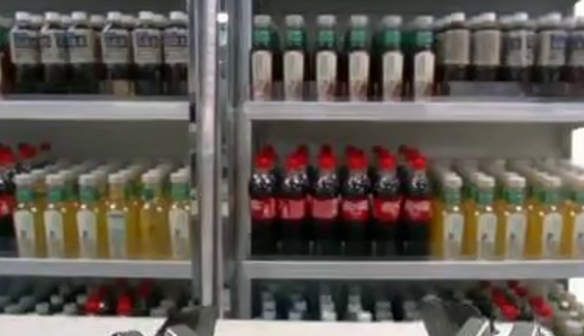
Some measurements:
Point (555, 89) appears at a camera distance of 116.0 centimeters.
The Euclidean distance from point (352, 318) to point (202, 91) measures 61.2 centimeters.
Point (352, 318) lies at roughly 119.1 centimeters from the camera.
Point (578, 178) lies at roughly 114.5 centimeters from the camera.
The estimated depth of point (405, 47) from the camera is 118.4 centimeters.
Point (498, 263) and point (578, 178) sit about 26.6 centimeters from each other.
